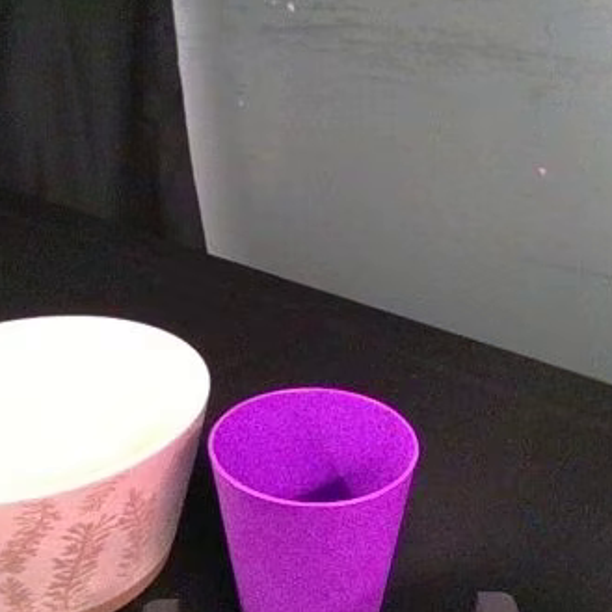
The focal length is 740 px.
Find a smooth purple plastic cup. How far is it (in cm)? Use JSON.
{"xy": [313, 525], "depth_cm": 20.5}
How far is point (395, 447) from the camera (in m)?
0.237
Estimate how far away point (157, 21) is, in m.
0.843
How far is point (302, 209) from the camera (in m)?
0.924
